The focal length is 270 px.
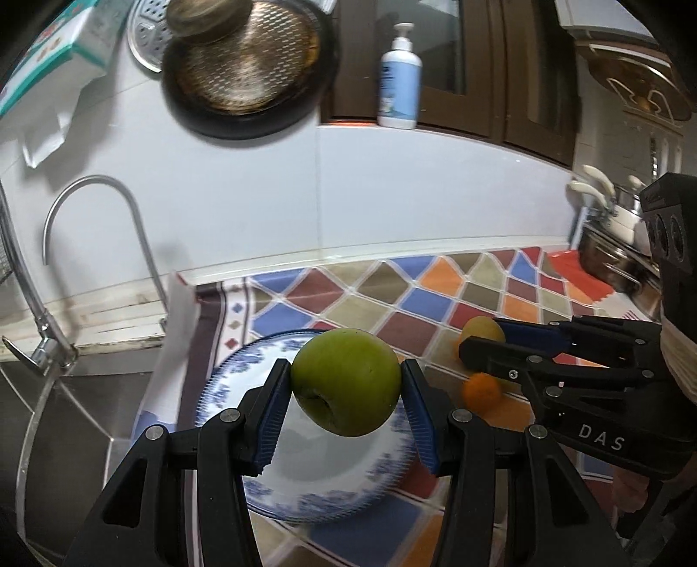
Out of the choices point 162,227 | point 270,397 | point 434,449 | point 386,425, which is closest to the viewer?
point 434,449

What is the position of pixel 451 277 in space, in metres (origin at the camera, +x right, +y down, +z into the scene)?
(0.188, -0.034, 0.450)

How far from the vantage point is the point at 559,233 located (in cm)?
55.5

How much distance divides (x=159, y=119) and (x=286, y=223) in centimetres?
24.8

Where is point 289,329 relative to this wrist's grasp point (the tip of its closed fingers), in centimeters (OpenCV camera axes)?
(-7.3, 0.9, 21.7)

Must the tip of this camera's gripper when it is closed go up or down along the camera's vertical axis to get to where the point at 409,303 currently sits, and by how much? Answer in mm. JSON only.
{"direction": "up", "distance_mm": 24}

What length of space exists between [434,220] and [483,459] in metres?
0.434

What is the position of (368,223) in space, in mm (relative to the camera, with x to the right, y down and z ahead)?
(36, -113, 407)

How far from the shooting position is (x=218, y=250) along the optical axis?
14.24 inches

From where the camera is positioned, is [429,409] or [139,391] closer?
[429,409]

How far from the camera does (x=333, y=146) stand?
1.069 ft

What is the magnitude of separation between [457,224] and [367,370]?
0.434 m

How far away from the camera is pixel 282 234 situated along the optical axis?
0.379 metres

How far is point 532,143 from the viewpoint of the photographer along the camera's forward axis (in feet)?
1.494

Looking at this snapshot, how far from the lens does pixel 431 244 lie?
1.498ft

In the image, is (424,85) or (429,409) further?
(424,85)

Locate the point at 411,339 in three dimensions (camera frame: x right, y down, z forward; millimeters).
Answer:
(85, 55, 332)

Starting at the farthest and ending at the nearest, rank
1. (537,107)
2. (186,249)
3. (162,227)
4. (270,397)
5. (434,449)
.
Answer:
(537,107)
(186,249)
(162,227)
(270,397)
(434,449)

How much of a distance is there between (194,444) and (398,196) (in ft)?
1.335

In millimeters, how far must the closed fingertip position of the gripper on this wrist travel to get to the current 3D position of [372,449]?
127

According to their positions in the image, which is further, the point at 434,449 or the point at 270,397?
the point at 270,397

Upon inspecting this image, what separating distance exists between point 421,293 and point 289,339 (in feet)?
0.737

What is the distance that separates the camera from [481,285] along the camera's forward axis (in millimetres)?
445

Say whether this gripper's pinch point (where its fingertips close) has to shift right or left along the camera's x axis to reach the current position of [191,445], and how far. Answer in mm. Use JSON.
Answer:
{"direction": "left", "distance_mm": 48}

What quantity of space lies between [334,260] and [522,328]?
0.312 m

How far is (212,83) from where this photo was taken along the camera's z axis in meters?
0.201

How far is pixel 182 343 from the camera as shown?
11.50 inches
